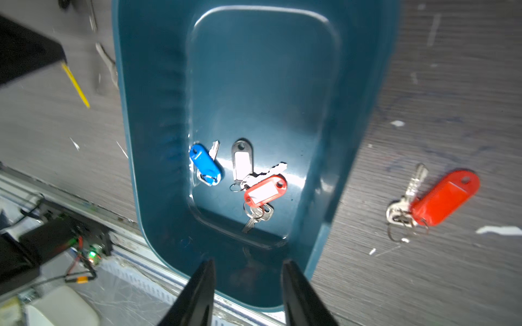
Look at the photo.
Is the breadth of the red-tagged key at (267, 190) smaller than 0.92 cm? no
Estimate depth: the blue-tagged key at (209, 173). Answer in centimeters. 20.5 cm
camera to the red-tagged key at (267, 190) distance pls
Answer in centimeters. 18.9 cm
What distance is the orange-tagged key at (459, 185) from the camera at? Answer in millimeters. 134 mm
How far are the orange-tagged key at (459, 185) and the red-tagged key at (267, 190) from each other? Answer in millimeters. 148 mm
